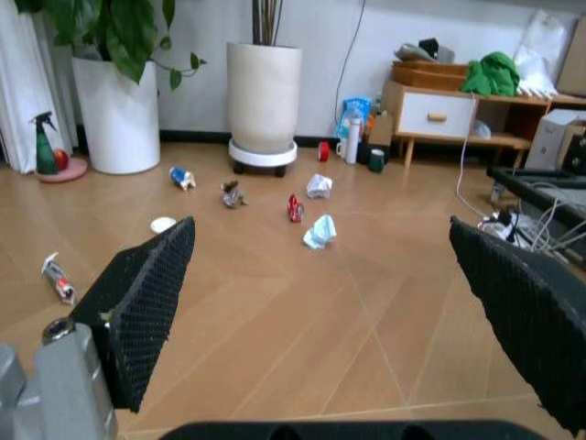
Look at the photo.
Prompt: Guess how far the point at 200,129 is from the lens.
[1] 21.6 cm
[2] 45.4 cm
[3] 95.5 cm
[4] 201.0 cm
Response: 4

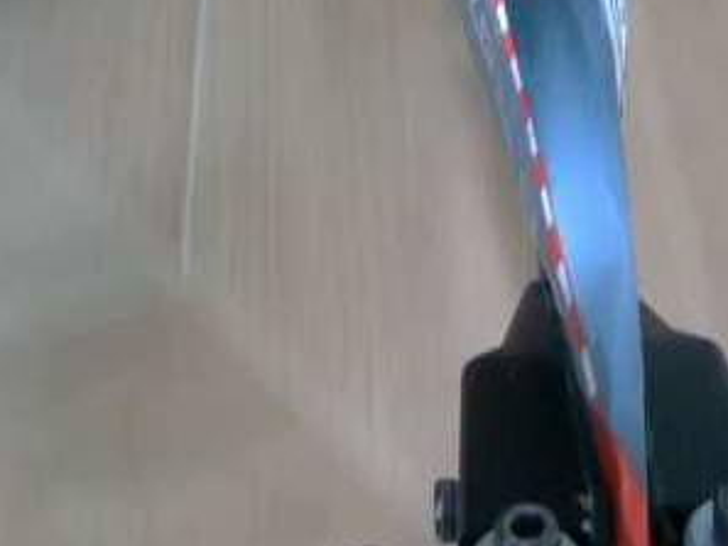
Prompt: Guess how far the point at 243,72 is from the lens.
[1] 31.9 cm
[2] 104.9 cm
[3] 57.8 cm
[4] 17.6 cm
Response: 1

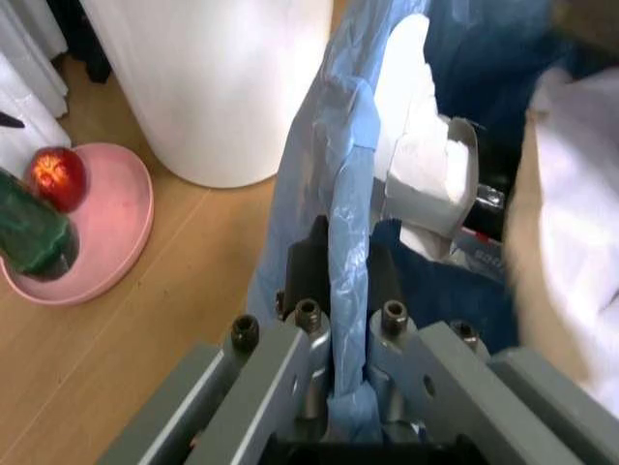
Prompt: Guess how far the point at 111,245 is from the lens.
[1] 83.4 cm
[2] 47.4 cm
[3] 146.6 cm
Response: 2

